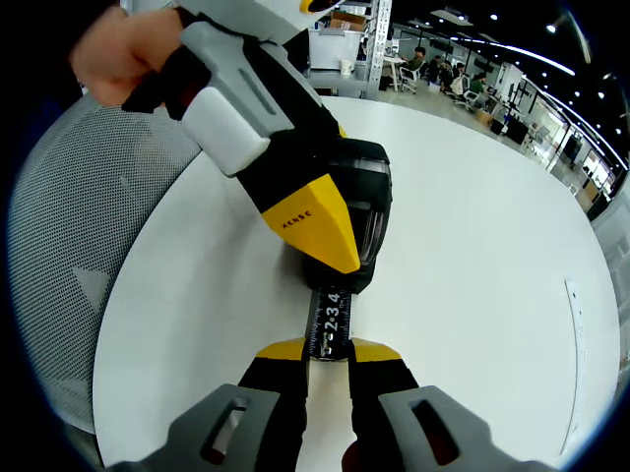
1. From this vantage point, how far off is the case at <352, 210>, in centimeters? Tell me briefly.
The case at <352, 210> sits 9.9cm from the camera.
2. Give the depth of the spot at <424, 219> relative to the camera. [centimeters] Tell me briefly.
Along the camera's viewing axis, the spot at <424, 219> is 18.9cm out.
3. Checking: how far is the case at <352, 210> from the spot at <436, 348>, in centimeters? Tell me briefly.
Between the case at <352, 210> and the spot at <436, 348>, the distance is 11.6cm.
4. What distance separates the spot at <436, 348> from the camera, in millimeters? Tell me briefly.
The estimated depth of the spot at <436, 348> from the camera is 120mm.
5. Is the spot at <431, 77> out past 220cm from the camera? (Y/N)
Y.
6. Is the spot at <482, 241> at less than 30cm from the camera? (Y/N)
Y.
